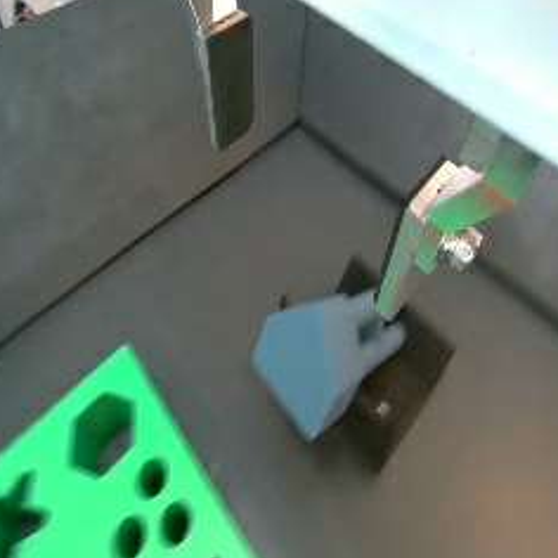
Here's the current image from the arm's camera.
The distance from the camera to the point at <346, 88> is 0.51 metres.
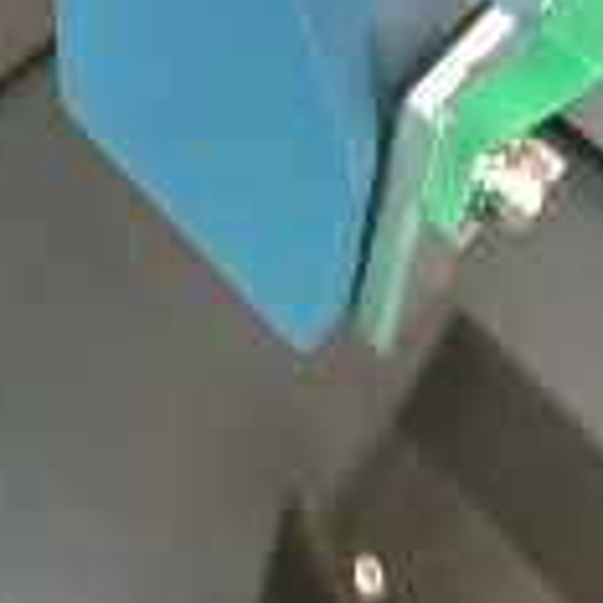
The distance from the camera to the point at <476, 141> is 0.11 metres.
